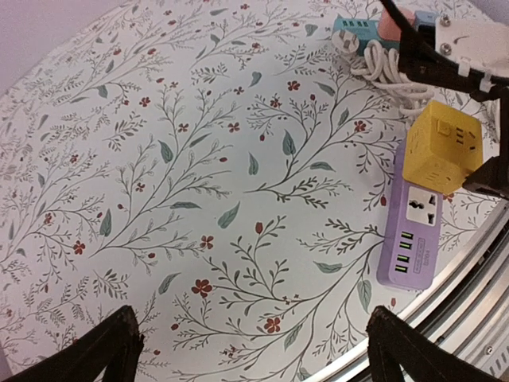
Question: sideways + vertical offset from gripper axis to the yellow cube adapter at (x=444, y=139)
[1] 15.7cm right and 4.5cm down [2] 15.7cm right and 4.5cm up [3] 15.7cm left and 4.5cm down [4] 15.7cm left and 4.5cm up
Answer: 2

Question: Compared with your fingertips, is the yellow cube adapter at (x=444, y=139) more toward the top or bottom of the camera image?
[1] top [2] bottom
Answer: 1

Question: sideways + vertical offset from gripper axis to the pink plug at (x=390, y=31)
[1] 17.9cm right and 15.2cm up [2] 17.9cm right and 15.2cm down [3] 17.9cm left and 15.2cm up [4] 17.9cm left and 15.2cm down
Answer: 1

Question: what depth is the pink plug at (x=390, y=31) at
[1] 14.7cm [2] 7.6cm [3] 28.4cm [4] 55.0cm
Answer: 3

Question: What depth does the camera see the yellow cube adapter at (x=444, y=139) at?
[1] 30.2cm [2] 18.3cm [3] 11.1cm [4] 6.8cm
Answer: 2

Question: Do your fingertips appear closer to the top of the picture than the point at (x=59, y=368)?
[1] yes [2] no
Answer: 1

